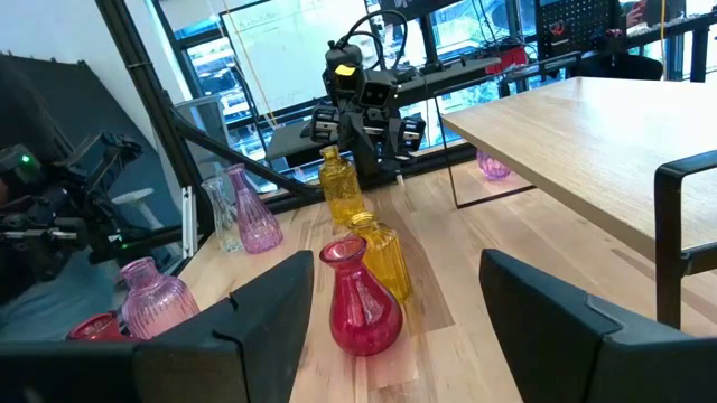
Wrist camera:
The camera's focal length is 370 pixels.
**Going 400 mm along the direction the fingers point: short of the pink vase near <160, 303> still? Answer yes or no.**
no

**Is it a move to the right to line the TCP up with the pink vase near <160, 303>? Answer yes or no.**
no

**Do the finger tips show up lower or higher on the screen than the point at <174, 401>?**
higher

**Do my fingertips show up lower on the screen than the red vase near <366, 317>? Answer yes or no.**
no

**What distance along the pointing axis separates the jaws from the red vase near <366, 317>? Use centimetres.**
~16.4 cm

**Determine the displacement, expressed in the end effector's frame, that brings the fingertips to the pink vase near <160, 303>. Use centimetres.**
20.3 cm to the left; 15.2 cm down; 18.8 cm forward

